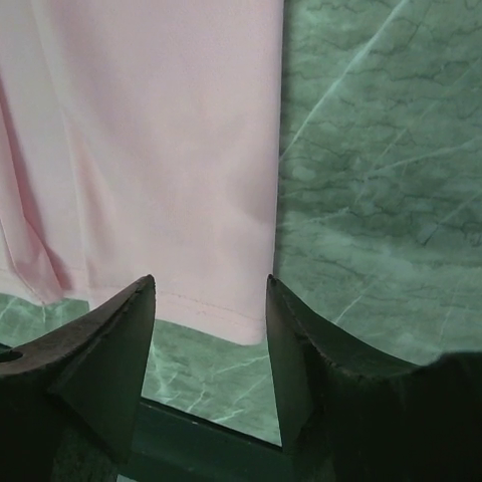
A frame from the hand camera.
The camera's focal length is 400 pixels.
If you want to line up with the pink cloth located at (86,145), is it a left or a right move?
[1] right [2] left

2

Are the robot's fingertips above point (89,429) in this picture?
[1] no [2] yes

2

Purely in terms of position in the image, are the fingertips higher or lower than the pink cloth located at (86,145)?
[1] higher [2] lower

2

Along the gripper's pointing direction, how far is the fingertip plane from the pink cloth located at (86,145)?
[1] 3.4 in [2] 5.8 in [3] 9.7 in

1

